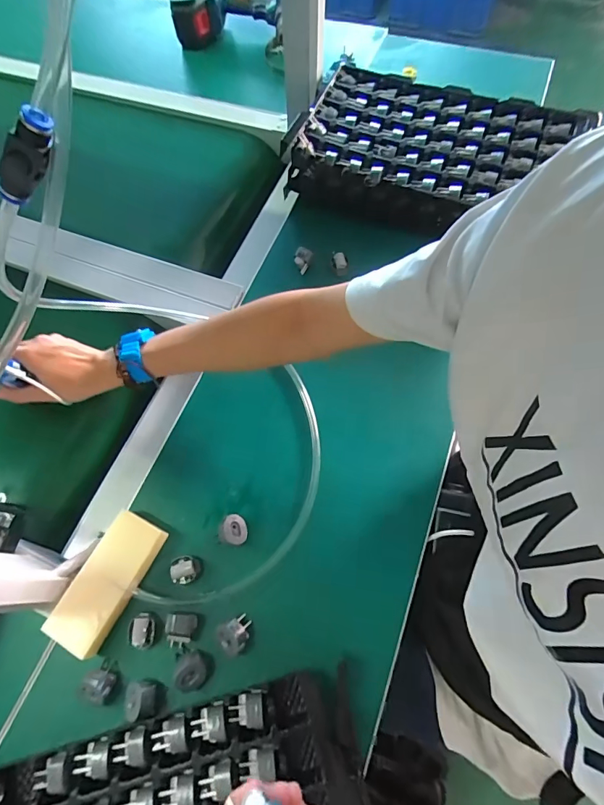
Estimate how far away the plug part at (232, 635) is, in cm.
37.9
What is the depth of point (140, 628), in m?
0.380
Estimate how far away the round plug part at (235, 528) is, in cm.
42.0
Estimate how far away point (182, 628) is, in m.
0.376
